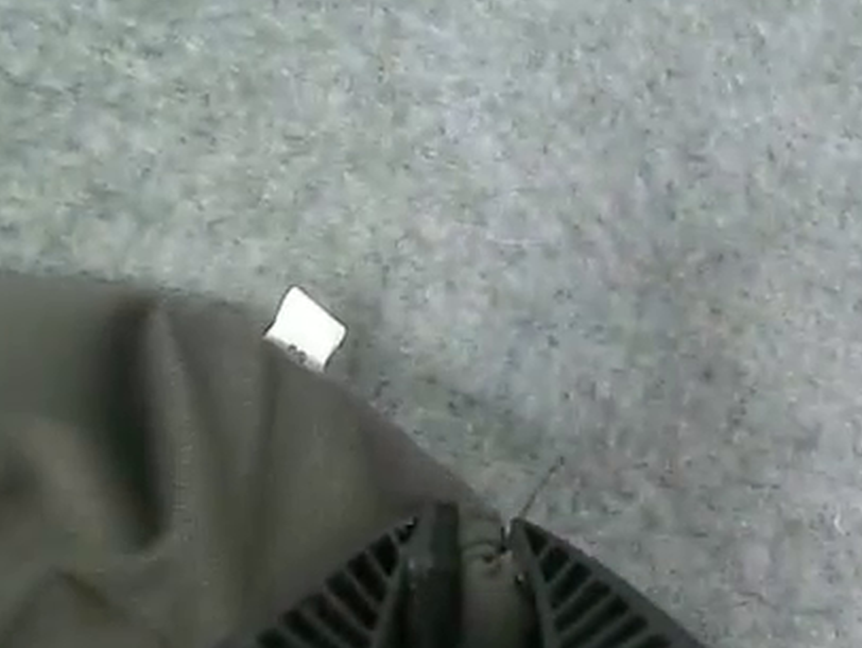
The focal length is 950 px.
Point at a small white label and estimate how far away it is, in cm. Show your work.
Location: (308, 330)
Edge pixels: (278, 310), (336, 350)
Apparent size = sqrt((336 - 278)^2 + (350 - 310)^2) = 70 px
Physical size ≈ 1.4 cm
Depth = focal length * physical size / apparent size = 950 * 1.4 / 70 = 19.0 cm
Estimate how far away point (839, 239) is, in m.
0.249
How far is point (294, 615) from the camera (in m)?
0.104
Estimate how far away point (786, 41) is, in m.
0.254
